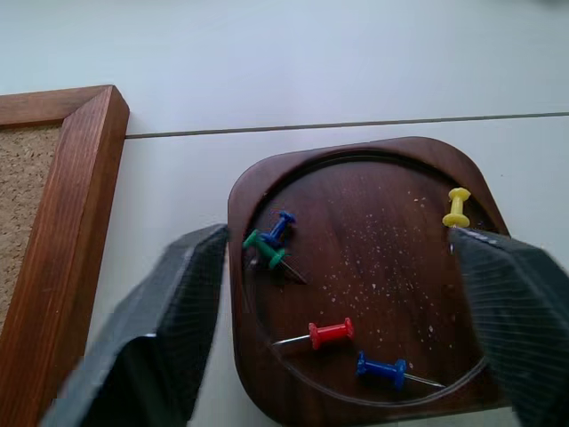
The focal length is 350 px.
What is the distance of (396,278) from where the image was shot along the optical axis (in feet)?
0.45

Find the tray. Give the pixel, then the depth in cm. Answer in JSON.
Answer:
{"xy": [373, 169], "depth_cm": 15.8}

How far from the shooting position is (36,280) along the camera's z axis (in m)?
0.12

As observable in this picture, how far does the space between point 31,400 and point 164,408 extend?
0.07 m

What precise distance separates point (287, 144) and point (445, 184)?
74mm

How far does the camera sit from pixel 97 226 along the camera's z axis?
0.14m

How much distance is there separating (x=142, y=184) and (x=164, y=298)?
106 mm

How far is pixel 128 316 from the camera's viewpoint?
6.2cm

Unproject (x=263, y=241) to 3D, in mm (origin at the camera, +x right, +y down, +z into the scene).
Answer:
(-6, 11, 139)

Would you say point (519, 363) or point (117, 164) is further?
point (117, 164)

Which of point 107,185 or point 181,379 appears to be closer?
point 181,379

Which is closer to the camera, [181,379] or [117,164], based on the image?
[181,379]

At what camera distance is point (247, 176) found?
0.500 ft

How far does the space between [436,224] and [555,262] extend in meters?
0.07

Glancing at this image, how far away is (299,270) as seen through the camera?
0.14 m

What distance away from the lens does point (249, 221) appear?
14.4 centimetres

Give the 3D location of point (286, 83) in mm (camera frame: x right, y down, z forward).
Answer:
(4, -68, 183)

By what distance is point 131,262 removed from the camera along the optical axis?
0.464 feet
